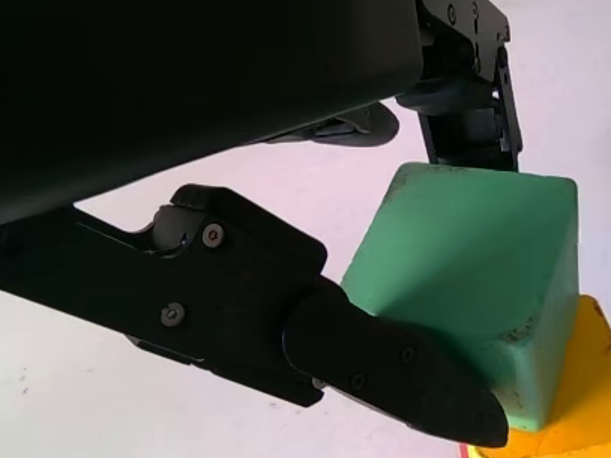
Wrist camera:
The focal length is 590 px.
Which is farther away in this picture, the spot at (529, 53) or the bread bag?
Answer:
not visible
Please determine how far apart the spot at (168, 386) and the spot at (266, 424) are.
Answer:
approximately 56 millimeters
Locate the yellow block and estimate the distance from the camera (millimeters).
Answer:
(568, 436), 152 millimeters
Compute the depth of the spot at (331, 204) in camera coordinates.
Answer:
approximately 339 millimeters
